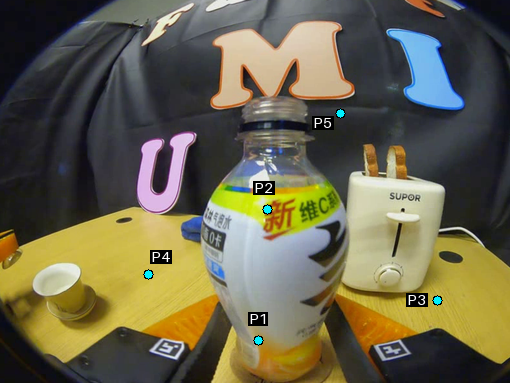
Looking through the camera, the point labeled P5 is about 39.9 centimeters away.
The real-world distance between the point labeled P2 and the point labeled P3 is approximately 27.3 centimeters.
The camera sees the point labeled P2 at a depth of 6.7 centimeters.
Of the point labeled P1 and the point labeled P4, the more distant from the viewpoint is the point labeled P4.
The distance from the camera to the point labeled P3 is 14.5 centimeters.
